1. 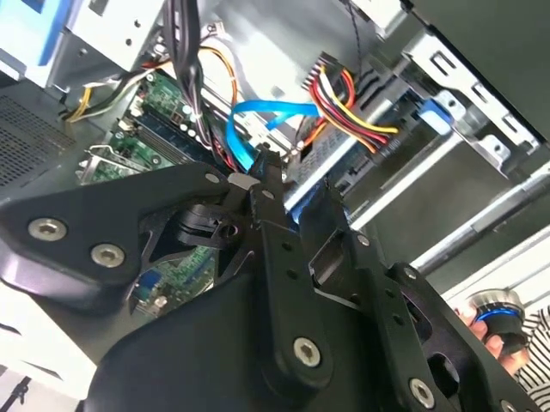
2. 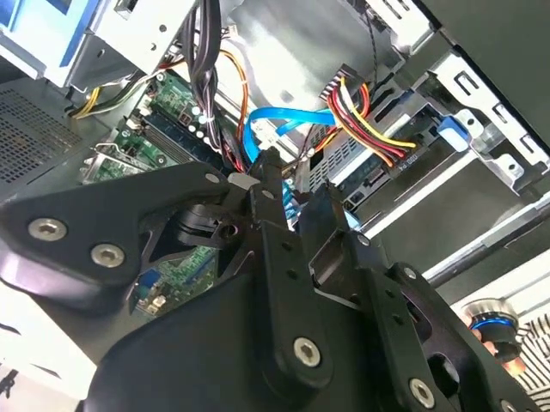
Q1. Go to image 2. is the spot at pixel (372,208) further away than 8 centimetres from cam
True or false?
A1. True.

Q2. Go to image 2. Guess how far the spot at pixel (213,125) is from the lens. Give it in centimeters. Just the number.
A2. 26.4

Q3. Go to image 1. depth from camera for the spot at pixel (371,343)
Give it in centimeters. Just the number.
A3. 7.7

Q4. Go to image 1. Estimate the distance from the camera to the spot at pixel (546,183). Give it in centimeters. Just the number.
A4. 16.9

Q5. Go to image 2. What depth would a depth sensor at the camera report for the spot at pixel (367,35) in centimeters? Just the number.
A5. 29.3

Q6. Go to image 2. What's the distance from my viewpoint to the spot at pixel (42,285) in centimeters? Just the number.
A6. 6.0

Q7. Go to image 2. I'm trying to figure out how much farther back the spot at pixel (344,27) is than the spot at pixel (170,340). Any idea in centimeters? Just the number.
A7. 23.1

